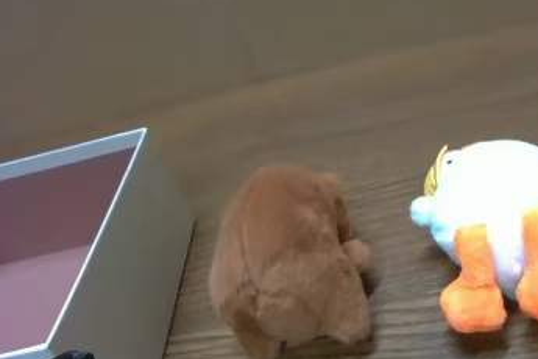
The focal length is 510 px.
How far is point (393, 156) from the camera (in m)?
0.427
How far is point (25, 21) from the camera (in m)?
0.572
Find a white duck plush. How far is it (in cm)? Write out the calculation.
Location: (498, 205)
Endpoints: (493, 141), (502, 323)
Size in the image = sqrt((502 - 493)**2 + (323 - 141)**2) = 182 px
Real size ~ 10.2 cm
Depth = focal length * real size / size in the image = 510 * 10.2 / 182 = 28.6 cm
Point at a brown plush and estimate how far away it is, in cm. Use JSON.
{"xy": [286, 289], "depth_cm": 25.4}
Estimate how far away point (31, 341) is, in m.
0.350
